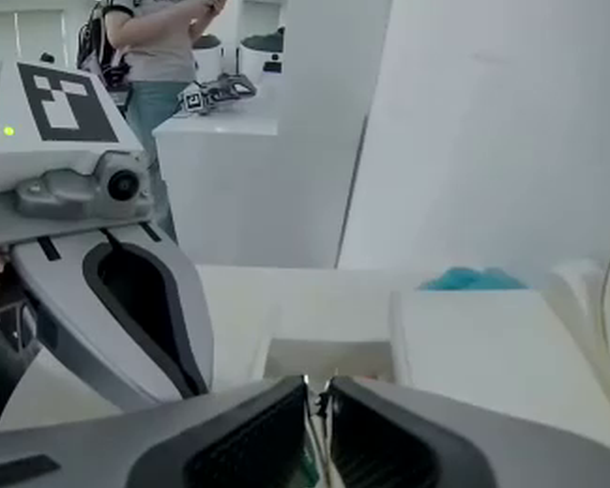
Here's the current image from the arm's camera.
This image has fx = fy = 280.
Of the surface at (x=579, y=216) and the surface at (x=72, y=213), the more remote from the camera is the surface at (x=579, y=216).
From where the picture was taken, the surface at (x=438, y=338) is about 148 mm away.
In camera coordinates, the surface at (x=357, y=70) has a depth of 654 mm.
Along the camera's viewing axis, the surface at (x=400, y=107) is 531 mm out.
